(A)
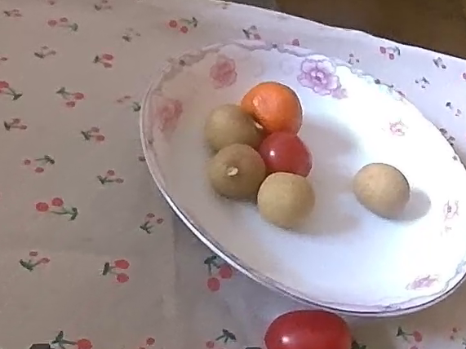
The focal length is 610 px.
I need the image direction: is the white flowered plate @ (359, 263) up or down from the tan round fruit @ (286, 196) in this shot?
Down.

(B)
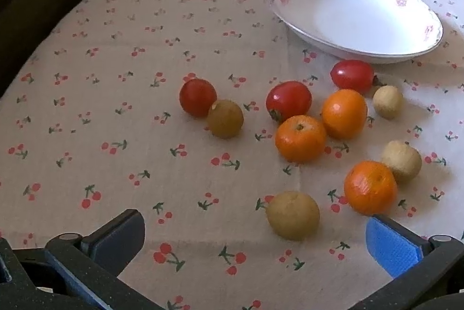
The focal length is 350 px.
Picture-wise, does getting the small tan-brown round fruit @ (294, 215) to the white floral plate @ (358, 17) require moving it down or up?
Up.

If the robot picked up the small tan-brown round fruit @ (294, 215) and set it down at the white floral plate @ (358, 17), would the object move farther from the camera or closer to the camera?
Farther.

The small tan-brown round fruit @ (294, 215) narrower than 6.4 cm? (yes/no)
Yes.

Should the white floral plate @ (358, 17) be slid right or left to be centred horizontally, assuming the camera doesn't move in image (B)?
Left.

